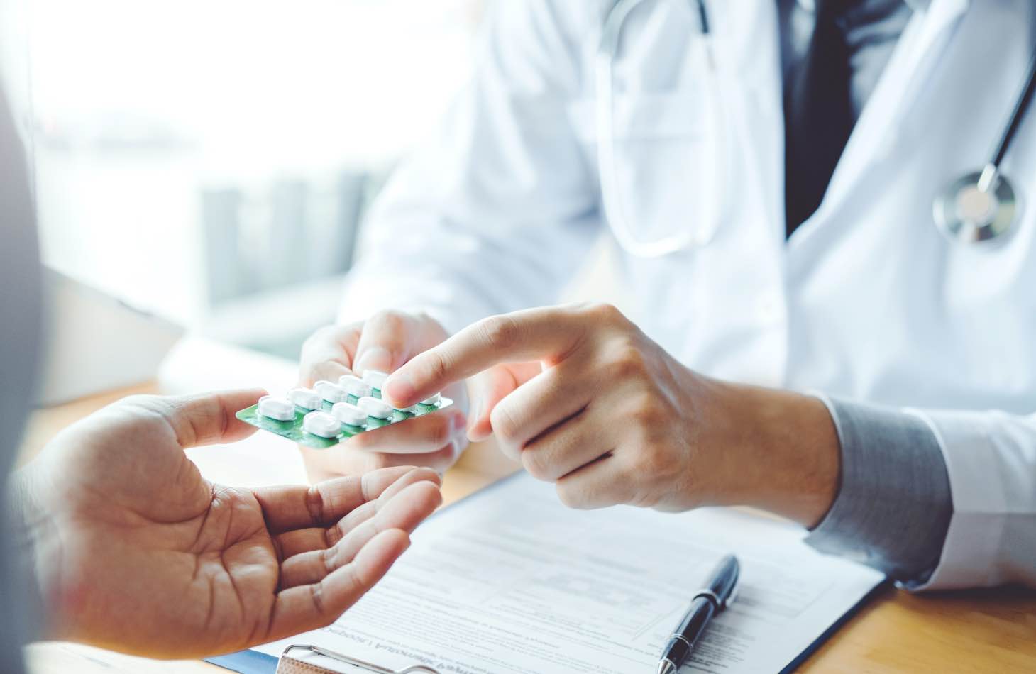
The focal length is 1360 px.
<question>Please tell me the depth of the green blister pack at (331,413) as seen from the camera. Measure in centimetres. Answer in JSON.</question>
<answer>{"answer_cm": 59.0}</answer>
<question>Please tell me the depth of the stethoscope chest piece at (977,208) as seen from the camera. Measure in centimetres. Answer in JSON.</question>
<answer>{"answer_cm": 76.6}</answer>
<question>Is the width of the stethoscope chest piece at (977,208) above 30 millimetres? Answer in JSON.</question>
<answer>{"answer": true}</answer>
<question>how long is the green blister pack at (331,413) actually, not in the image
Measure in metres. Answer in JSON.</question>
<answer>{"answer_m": 0.091}</answer>
